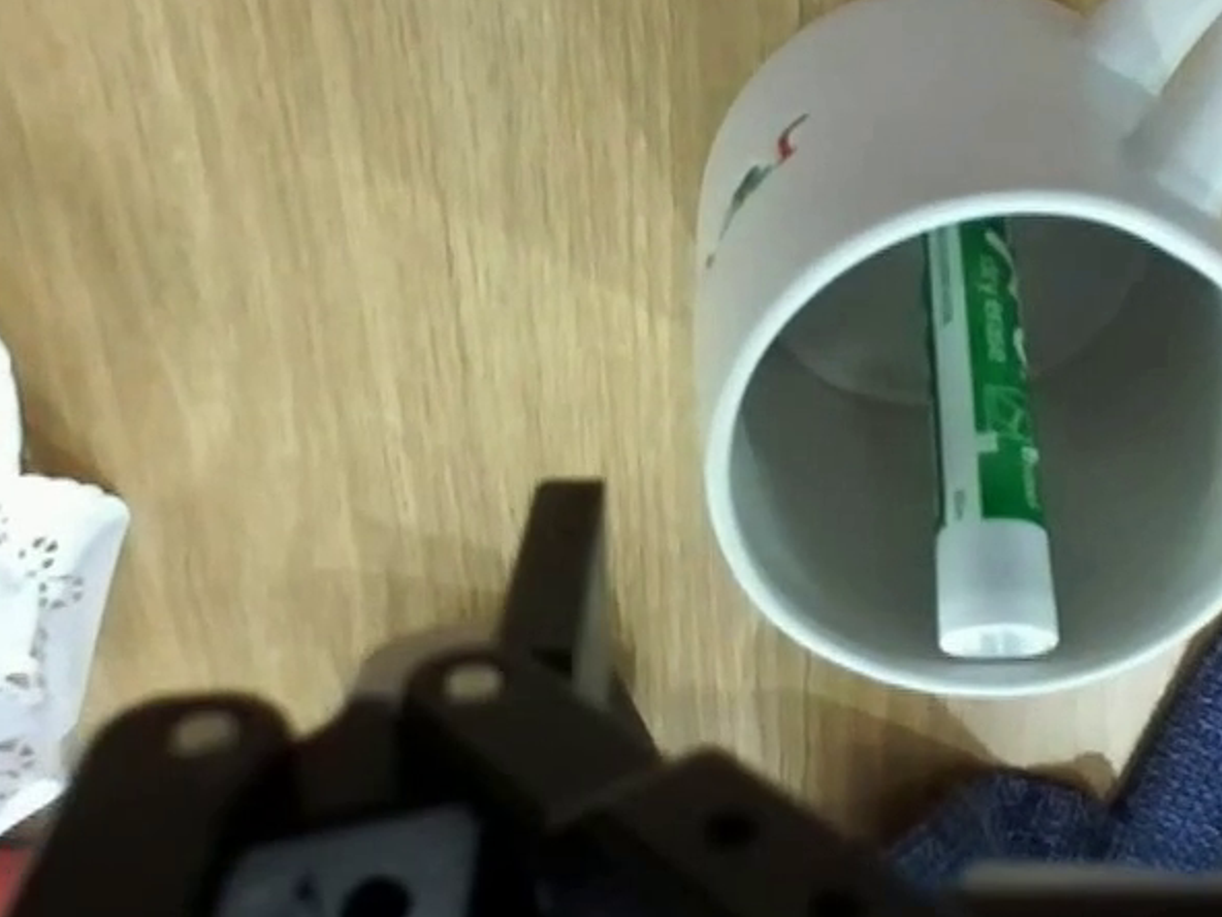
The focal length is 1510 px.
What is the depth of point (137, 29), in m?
0.293
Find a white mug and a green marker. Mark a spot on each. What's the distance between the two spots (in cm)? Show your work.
White mug: pixel (956, 106), depth ≈ 22.2 cm
Green marker: pixel (993, 544), depth ≈ 21.3 cm
Offset across the image ≈ 6.3 cm
Depth offset = 22.2 − 21.3 = 0.9 cm
Straight-line distance = √(offset across the image² + depth offset²) = √(6.3² + 0.9²) = 6.4 cm
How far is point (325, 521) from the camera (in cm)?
34.1
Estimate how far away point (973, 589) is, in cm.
21.3
